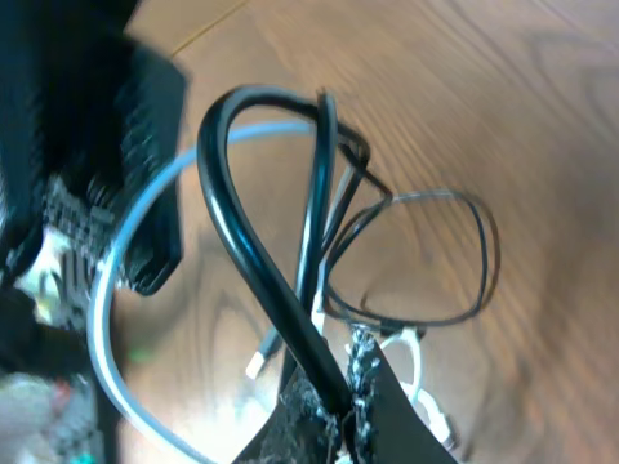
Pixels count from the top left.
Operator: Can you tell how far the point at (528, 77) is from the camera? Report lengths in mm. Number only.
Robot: 443
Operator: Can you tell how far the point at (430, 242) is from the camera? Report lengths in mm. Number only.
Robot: 407
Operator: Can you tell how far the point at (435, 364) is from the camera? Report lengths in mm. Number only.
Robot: 353
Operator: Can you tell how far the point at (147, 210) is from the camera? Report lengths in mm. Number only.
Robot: 108
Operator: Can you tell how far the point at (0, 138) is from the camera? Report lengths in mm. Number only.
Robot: 81
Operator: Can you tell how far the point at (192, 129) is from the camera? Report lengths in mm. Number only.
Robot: 699
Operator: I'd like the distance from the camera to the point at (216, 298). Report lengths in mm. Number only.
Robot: 504
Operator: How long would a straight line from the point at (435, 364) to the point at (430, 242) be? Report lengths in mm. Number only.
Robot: 116
